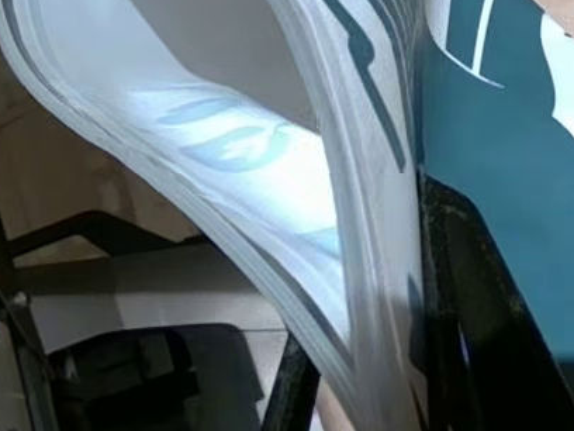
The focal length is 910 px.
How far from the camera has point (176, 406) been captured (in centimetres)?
86.5

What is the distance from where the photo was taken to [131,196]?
3.863ft

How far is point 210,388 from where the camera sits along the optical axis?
33.13 inches

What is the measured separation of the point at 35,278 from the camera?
0.901 m

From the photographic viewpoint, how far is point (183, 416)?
852mm

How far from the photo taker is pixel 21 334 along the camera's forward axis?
0.543 m

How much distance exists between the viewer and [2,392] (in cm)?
49.1

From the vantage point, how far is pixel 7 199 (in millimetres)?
1222

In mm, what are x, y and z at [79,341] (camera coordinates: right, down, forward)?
(-195, 120, 870)

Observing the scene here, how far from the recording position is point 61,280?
0.891 m
